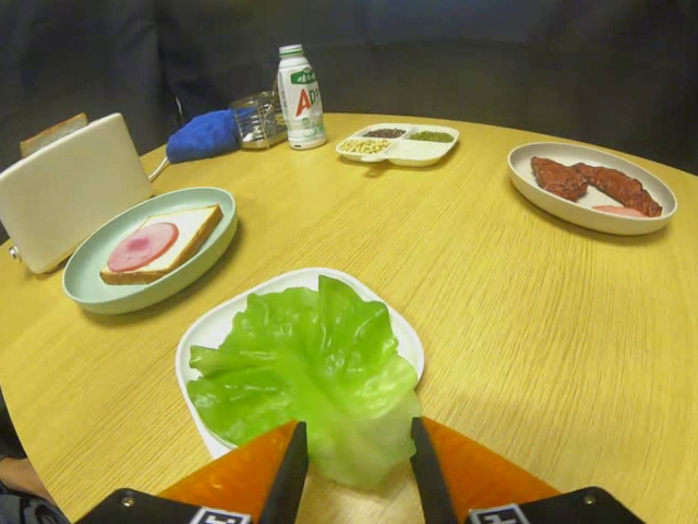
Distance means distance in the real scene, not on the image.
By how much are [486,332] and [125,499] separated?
21.7 centimetres

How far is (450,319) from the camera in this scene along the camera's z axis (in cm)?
22.8

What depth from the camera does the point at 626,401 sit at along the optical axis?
0.489 ft

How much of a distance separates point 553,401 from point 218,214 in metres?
0.348

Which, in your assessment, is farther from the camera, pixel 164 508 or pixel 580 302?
pixel 580 302

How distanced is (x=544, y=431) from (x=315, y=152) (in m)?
0.522

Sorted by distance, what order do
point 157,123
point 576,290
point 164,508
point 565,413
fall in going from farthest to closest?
point 157,123
point 576,290
point 565,413
point 164,508

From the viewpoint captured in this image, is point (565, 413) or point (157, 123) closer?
point (565, 413)

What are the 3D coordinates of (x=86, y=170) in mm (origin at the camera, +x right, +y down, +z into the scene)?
(-352, -147, 368)

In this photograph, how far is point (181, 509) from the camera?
60 mm

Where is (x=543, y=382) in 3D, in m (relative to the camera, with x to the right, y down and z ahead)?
(0.114, 0.080, 0.176)

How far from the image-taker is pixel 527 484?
7.6 cm

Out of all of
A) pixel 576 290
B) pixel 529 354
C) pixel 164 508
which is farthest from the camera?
pixel 576 290

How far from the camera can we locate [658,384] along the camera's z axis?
0.150 meters

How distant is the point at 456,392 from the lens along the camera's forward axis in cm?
18.2

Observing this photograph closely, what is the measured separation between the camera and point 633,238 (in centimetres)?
27.3

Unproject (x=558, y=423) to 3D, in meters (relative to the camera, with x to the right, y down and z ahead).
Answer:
(0.115, 0.099, 0.152)

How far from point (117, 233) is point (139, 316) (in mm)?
170

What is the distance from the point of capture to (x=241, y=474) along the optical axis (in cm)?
9.1

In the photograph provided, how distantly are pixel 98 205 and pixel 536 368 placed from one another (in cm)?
52.7

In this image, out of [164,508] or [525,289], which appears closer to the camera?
[164,508]

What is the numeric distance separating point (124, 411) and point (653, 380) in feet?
1.173

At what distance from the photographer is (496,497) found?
0.072 metres
